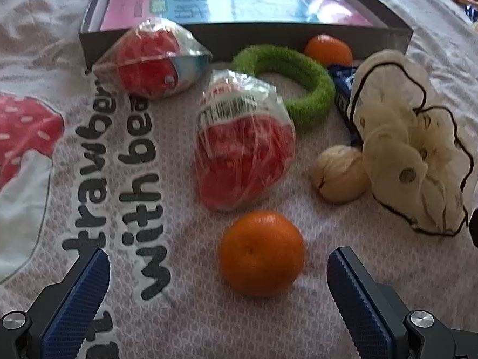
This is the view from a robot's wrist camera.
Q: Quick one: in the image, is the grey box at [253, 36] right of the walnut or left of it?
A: Left
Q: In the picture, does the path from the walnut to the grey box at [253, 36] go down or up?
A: Up
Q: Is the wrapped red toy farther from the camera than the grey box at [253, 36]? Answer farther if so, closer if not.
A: Closer
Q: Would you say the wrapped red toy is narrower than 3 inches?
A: Yep
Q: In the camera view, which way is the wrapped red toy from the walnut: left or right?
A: Left
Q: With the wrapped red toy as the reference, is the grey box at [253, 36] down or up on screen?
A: Up
